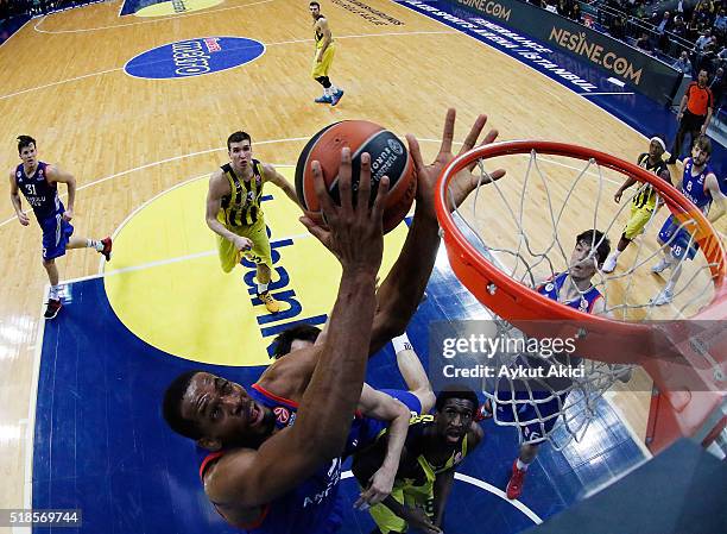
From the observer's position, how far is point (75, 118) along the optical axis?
10492 millimetres

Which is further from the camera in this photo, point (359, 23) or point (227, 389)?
point (359, 23)

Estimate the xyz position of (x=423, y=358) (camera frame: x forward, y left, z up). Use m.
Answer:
(5.08, -0.55, -0.84)

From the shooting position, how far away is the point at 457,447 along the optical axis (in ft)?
10.6

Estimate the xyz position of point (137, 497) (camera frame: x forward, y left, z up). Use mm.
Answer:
(4066, 1655, -1686)

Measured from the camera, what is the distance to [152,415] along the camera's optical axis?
4.64 metres

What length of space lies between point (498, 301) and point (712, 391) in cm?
94

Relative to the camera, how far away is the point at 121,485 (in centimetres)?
415

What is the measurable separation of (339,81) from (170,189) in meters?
5.24

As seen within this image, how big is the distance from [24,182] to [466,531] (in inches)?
199

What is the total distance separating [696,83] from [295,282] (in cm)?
664

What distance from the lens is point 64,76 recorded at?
12.7m

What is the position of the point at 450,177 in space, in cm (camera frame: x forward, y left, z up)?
(227, -36, 36)

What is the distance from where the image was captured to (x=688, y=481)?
0.92 metres

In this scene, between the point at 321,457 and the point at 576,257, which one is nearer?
the point at 321,457

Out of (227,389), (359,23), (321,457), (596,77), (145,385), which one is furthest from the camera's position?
(359,23)

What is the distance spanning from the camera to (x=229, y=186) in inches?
201

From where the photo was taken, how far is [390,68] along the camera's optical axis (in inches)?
484

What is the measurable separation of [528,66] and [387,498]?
38.0 ft

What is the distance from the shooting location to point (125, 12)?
706 inches

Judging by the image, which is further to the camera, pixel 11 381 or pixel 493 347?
pixel 11 381

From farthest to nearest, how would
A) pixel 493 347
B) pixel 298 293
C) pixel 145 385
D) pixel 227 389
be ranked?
pixel 298 293, pixel 145 385, pixel 493 347, pixel 227 389

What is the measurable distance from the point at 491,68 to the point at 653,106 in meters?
3.53
